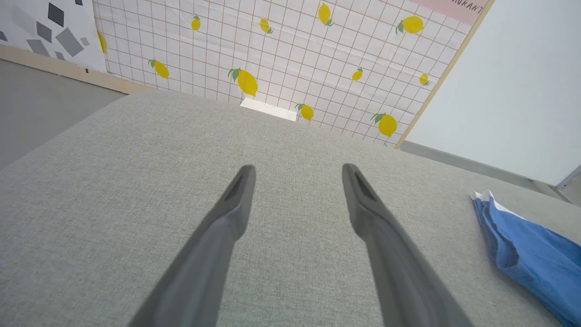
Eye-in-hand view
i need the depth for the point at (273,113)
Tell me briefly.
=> Maybe 842 mm.
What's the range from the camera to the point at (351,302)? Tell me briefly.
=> The point at (351,302) sits about 172 mm away.
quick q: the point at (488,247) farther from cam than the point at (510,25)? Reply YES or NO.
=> NO.
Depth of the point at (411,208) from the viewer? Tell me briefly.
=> Somewhere near 275 mm.
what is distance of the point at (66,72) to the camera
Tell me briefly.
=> It's roughly 891 mm from the lens.
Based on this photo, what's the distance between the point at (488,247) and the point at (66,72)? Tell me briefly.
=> The distance is about 1423 mm.
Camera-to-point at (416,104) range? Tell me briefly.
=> Around 834 mm.
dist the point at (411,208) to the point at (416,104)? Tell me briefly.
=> Straight line: 697 mm.
